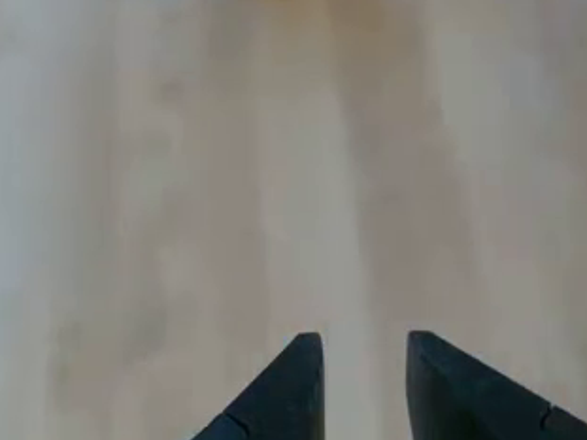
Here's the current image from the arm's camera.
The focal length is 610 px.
Q1. I need to know which is nearer the camera, the spot at 117,227 or the spot at 408,161.
A1. spot at 408,161

Q2. If I'm looking through this camera, how far away is the spot at 123,148 (inches)?
A2. 14.2

Q3. From where the camera stands, is the spot at 478,140 or the spot at 291,14 closer?
A3. spot at 478,140

Q4. Tell me how far into the scene the spot at 310,403 sits, measured from the camera. Measure in inches.
A4. 3.0

Q5. What is the true 3D distance from the spot at 478,140 to the spot at 117,227 (inches)?
A5. 7.8

Q6. What depth would a depth sensor at the camera report for the spot at 476,403 (inches)?
A6. 2.9

Q7. Taking depth into account, what's the distance between the spot at 123,148 and the spot at 291,14 (inches)?
A7. 4.8

